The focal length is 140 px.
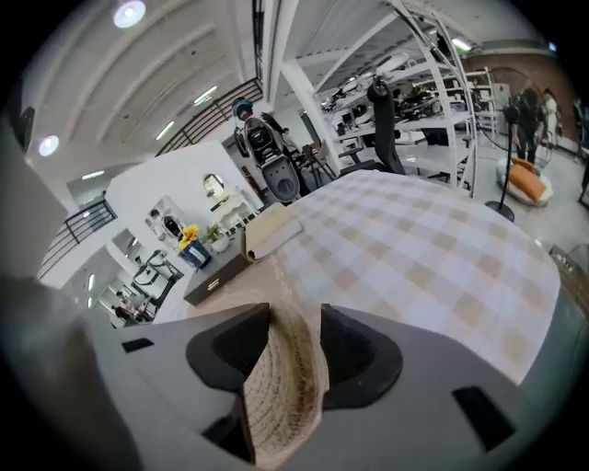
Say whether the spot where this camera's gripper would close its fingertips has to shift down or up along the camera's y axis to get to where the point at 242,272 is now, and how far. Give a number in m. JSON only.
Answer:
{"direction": "down", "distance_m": 0.043}

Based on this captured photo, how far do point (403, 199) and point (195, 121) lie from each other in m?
5.21

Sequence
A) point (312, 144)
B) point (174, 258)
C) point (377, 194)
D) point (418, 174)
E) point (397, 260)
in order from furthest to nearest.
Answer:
point (312, 144) → point (174, 258) → point (418, 174) → point (377, 194) → point (397, 260)

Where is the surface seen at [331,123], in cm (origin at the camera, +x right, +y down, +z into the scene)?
(57.8, -184.8, 188.6)

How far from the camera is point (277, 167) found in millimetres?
1264

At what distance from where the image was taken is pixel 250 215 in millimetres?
3119

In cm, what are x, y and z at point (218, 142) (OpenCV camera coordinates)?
(-164.3, -199.7, 239.8)

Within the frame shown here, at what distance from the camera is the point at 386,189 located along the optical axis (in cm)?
30.2

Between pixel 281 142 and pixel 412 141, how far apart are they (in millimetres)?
1808

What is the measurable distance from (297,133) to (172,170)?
404.5cm

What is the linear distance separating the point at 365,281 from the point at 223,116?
4.96 metres

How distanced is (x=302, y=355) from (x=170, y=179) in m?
3.91

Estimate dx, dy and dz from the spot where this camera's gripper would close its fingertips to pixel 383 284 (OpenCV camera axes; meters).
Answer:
(0.118, 0.008, 0.050)

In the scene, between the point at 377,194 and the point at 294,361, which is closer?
the point at 294,361

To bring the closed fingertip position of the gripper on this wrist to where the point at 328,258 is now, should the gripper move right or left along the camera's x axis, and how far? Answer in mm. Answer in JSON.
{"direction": "right", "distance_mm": 63}

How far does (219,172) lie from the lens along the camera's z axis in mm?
2661

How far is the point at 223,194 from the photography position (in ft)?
9.37

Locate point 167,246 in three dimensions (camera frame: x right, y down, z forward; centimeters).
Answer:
(-312.2, 25.3, 265.9)

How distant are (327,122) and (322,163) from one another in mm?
684

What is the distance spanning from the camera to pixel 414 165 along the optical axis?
3.202ft

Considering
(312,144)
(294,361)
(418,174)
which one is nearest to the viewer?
(294,361)

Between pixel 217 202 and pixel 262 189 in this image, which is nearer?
pixel 217 202

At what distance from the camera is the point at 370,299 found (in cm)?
15.3

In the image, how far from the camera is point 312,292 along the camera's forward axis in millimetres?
206

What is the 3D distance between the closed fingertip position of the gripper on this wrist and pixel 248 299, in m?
0.20

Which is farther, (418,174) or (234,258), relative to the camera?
(418,174)

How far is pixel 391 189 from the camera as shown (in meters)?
0.29
